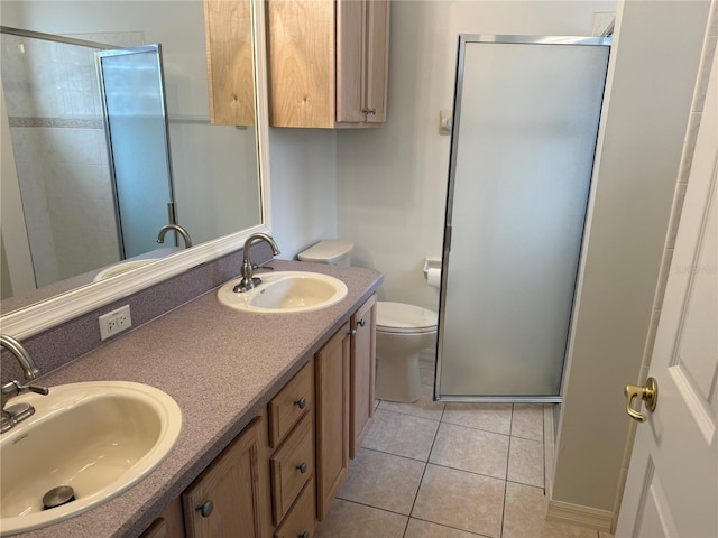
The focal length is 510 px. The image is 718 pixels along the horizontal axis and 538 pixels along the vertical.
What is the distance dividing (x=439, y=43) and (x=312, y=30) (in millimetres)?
985

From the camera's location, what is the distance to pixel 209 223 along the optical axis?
6.34 feet

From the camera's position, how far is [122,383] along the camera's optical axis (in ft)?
3.82

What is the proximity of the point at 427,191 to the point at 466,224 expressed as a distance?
63cm

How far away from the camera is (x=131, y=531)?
808 mm

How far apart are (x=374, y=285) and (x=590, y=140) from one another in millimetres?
1188

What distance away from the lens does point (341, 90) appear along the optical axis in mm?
2096

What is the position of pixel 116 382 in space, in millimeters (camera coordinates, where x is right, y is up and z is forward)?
(-561, -263, 1169)

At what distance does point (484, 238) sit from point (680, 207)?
99cm

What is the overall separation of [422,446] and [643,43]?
1.87 m

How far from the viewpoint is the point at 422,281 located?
316cm

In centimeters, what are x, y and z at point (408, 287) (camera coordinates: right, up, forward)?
(32, -12, 320)

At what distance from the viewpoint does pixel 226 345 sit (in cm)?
141

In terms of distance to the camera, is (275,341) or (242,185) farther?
(242,185)

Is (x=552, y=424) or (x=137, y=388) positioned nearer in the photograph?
(x=137, y=388)

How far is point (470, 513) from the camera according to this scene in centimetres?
203

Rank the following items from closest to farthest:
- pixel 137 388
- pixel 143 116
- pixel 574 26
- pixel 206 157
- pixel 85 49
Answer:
pixel 137 388, pixel 85 49, pixel 143 116, pixel 206 157, pixel 574 26

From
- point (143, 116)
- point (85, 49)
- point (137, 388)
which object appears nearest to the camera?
point (137, 388)

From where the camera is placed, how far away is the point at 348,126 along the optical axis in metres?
2.31

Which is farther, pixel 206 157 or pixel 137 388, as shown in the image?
pixel 206 157

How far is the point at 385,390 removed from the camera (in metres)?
2.82

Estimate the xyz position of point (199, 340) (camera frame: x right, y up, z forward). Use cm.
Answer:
(-46, -20, 144)

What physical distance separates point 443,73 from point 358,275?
4.57 feet
